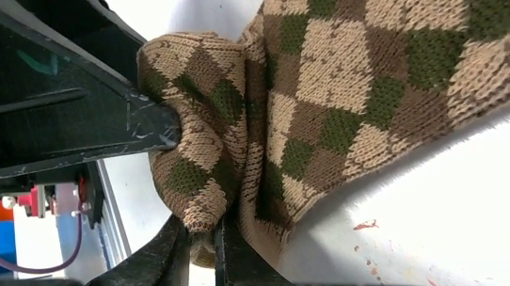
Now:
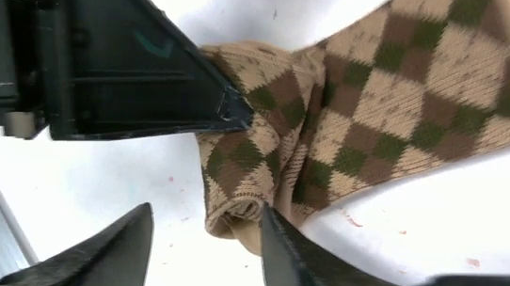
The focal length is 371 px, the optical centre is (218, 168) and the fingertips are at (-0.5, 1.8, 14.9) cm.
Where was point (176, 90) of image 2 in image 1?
[80, 109]
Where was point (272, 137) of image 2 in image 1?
[212, 144]
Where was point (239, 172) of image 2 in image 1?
[181, 200]
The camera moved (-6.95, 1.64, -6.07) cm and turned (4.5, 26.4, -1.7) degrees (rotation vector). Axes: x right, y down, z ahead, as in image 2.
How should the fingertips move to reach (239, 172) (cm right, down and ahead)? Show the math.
Same point in image 1: (181, 200)
Lens distortion: small
Corrected for the turn = (181, 200) rotated by (-4.5, -26.4, 1.7) degrees = (-18, 234)
Parallax in x = -18 - 239 = -257 px
Pixels from centre = -18 - 218 = -236 px
Depth = (focal length * move right - pixels from centre * move ahead) / parallax = (371 * (-6.95) - (-236) * (-6.07)) / (-257) = (-2578.45 - 1432.52) / (-257) = -4010.97 / (-257) = 15.6 cm
Right of the camera = (x - centre x) * depth / focal length = (239 - 218) * 15.6 / 371 = 0.9 cm
Down from the camera = (y - centre y) * depth / focal length = (172 - 168) * 15.6 / 371 = 0.2 cm
From the fingertips = (right, down, depth) - fingertips = (0.9, 0.2, 15.6) - (-0.5, 1.8, 14.9) = (1.4, -1.6, 0.7) cm
Would the fingertips close on that exact spot? no
